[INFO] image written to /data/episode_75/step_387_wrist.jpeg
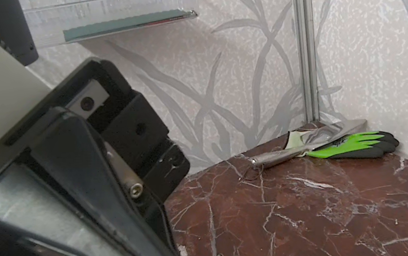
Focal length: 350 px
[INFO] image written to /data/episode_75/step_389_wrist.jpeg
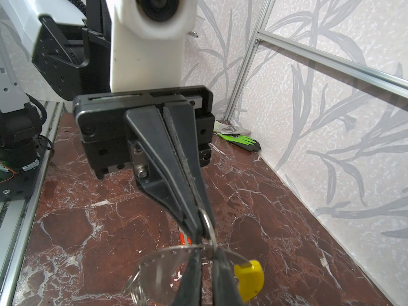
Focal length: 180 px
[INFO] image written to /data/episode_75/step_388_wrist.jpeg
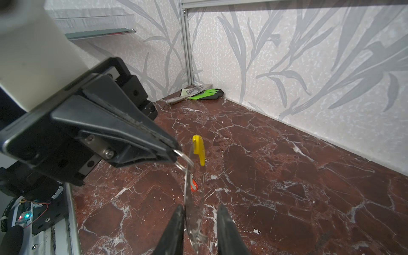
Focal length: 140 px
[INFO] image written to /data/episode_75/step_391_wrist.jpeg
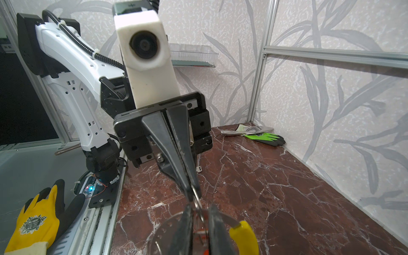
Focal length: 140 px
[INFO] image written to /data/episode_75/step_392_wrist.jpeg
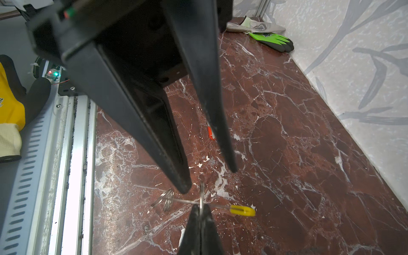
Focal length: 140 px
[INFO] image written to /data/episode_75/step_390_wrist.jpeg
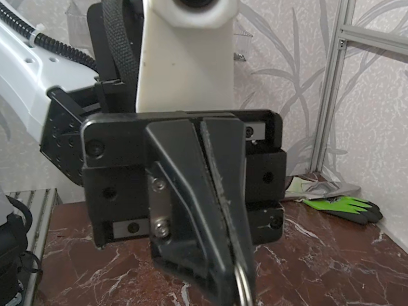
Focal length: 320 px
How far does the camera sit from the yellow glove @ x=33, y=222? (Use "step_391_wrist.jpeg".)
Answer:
35.3 cm.
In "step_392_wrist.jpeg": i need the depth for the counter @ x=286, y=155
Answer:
38.2 cm.
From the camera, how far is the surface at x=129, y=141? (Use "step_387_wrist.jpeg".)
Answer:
17.3 cm.
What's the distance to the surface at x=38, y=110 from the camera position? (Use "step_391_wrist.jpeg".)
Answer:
62.2 cm.
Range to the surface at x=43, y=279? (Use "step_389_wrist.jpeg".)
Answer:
28.9 cm.
